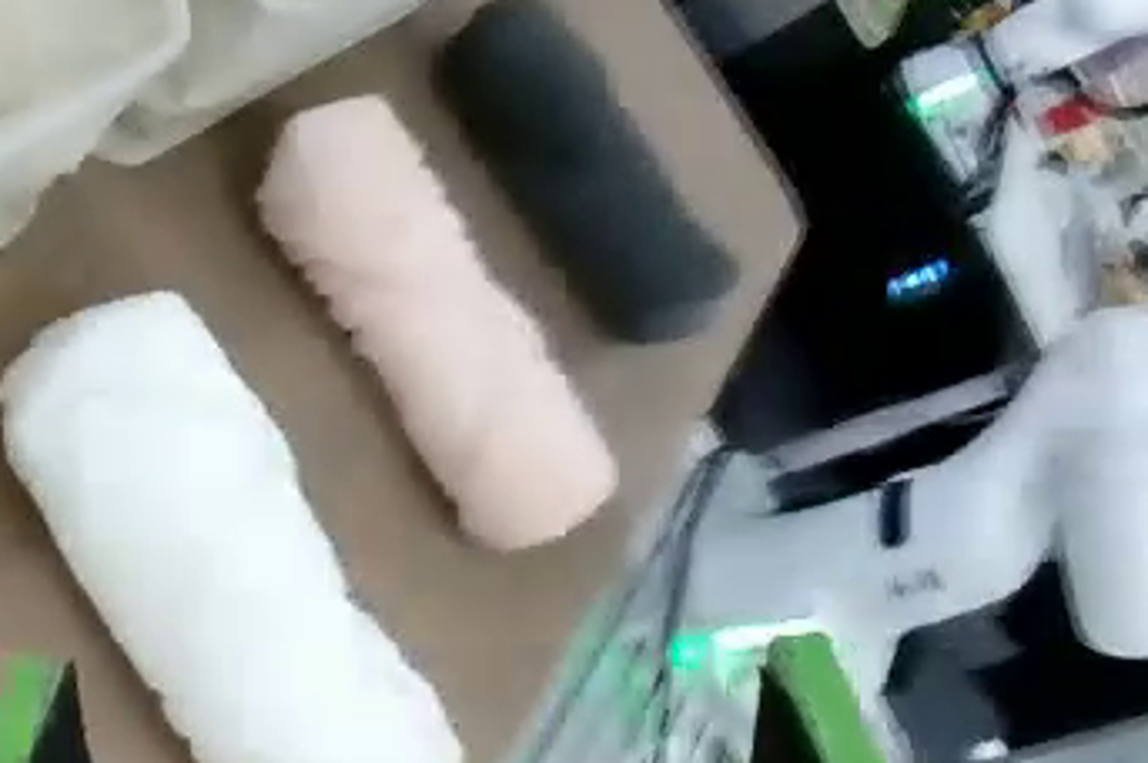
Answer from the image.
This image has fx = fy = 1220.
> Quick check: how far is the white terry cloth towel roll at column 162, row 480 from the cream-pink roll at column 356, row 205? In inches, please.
6.7 in.
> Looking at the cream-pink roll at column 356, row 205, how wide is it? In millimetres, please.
65 mm.
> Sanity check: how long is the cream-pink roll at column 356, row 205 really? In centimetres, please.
21.3 cm.
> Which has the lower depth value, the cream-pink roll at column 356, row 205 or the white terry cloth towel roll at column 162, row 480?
The white terry cloth towel roll.
